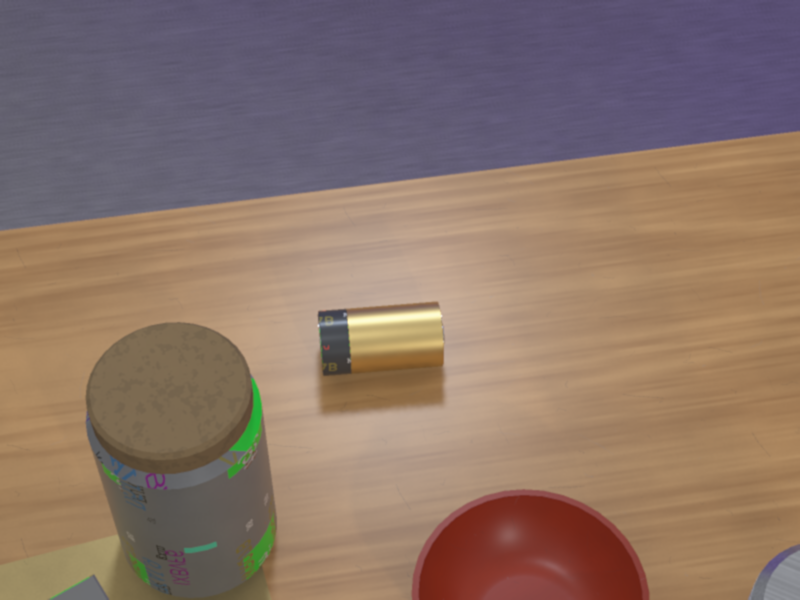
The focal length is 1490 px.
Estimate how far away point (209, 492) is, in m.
0.61
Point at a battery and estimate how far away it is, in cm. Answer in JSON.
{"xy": [381, 338], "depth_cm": 73.4}
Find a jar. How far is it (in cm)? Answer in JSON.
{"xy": [183, 458], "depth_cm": 58.6}
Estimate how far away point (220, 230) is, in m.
0.81
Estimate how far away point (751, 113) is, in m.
2.09
